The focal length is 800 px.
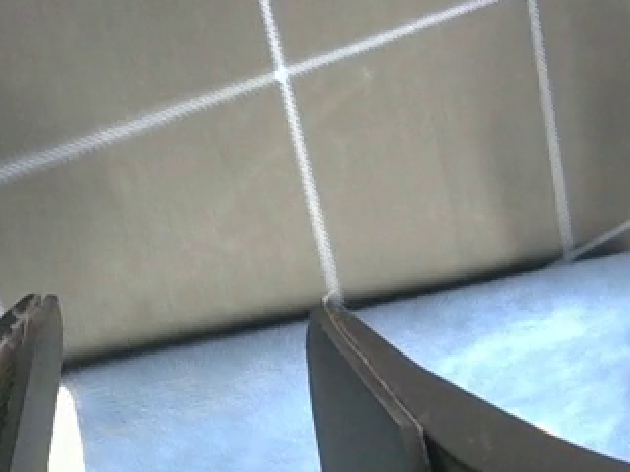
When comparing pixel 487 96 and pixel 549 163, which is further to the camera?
pixel 549 163

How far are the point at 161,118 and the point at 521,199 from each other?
0.494 feet

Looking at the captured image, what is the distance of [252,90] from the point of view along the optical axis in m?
0.238

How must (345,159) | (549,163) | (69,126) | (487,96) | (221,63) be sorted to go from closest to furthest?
(69,126) < (221,63) < (345,159) < (487,96) < (549,163)

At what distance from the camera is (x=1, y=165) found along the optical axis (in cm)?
20.0

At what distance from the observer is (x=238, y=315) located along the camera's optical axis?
0.249m

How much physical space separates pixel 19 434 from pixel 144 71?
0.132 meters

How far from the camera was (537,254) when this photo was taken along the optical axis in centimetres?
32.2

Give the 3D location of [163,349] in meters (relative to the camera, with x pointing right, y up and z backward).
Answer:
(-0.046, -0.034, -0.236)

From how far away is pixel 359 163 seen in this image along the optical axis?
26.6 cm

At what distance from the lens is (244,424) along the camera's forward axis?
0.256m

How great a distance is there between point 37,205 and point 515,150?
0.587ft

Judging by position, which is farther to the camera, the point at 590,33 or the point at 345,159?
the point at 590,33

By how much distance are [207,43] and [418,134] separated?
0.085 m

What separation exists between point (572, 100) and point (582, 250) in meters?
0.061

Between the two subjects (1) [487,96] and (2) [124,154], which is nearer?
(2) [124,154]

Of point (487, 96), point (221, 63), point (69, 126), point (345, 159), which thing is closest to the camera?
point (69, 126)

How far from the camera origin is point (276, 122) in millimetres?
245

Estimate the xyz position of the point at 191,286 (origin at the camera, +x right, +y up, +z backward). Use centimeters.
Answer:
(-3.7, -1.5, -23.8)

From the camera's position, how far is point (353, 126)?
26.2 centimetres

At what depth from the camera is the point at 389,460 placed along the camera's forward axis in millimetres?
91

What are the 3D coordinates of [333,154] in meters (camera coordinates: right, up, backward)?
(0.005, 0.026, -0.259)

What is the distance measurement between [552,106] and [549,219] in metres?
0.044
